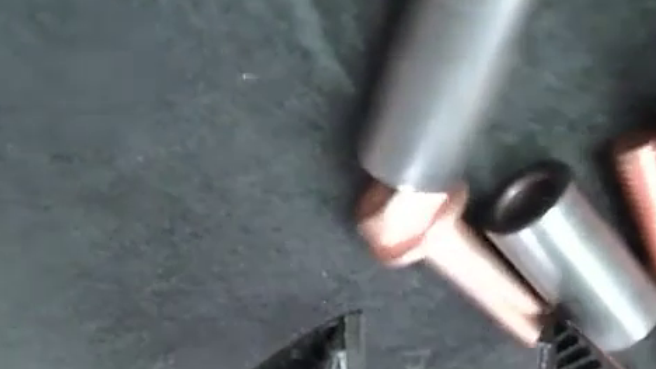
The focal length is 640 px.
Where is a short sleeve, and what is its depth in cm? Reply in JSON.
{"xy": [572, 260], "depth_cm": 11.5}
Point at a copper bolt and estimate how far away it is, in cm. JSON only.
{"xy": [453, 251], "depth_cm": 11.8}
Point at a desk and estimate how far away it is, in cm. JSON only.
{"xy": [160, 174], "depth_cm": 11.8}
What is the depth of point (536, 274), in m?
0.119
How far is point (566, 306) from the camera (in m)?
0.123
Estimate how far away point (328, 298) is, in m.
0.129
